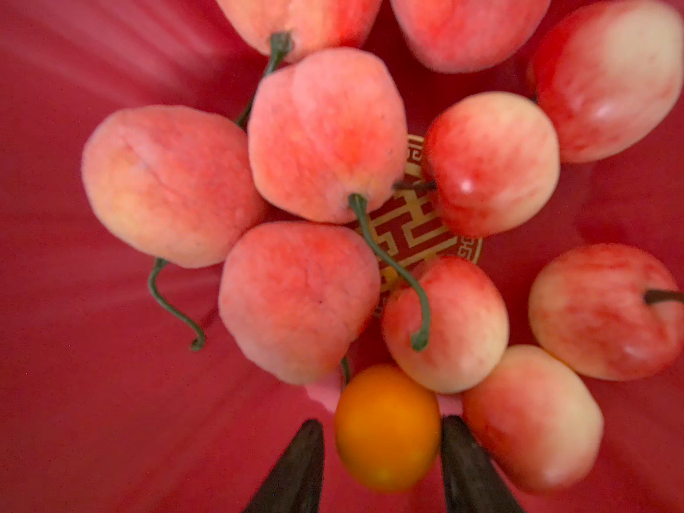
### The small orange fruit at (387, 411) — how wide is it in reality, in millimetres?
29 mm.

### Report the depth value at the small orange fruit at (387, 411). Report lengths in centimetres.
7.7 cm.

